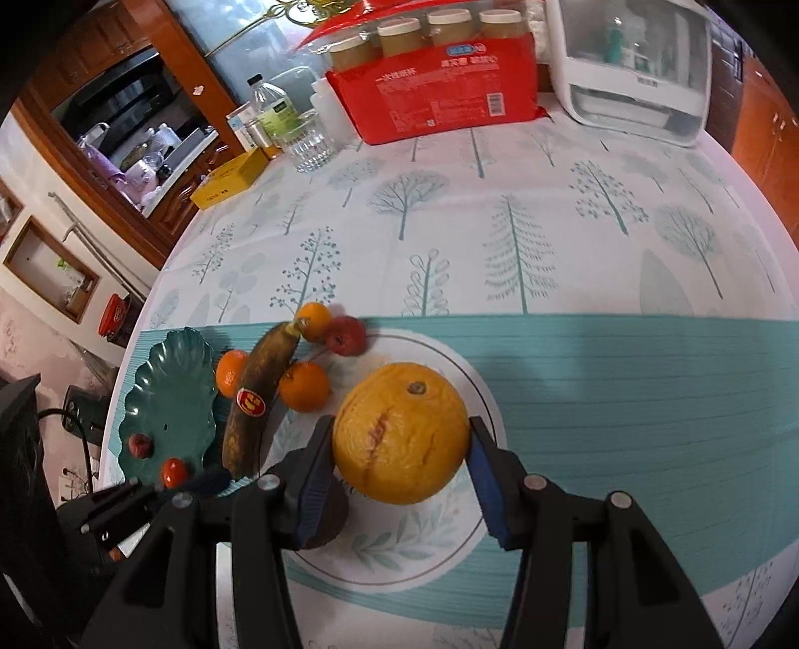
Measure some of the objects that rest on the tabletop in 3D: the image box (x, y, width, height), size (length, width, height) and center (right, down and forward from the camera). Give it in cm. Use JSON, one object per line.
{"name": "red apple", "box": [325, 316, 42, 40], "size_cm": [2.8, 2.7, 2.8], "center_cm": [-4.0, 1.2, 23.8]}

